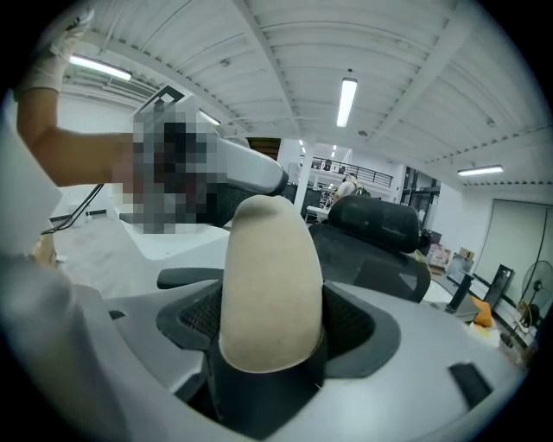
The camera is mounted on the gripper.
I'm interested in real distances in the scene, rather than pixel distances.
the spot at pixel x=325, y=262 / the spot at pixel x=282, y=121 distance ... 3.76m
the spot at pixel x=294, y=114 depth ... 2.43m
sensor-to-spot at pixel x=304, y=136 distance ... 3.33m
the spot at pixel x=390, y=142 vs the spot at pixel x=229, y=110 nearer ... The spot at pixel x=390, y=142
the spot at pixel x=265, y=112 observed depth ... 2.75m
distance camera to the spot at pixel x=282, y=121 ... 3.02m
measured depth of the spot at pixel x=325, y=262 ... 0.51m
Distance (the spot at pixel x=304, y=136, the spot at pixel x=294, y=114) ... 0.99m
